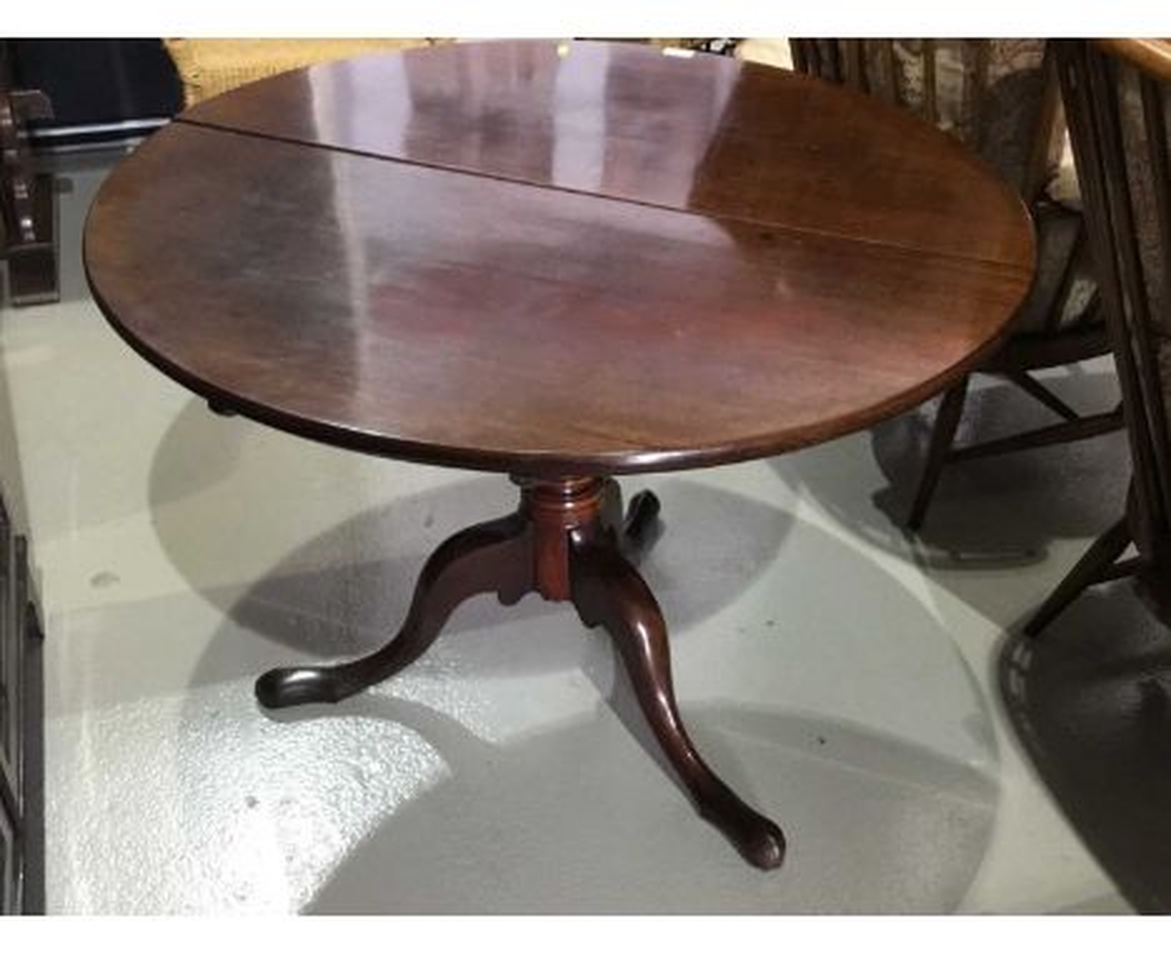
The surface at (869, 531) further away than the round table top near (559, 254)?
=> yep
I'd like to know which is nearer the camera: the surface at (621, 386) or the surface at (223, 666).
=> the surface at (621, 386)
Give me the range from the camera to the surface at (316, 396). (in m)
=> around 2.00 m
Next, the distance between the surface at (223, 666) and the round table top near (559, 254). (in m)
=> around 0.95 m
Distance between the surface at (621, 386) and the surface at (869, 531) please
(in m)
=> around 1.16 m
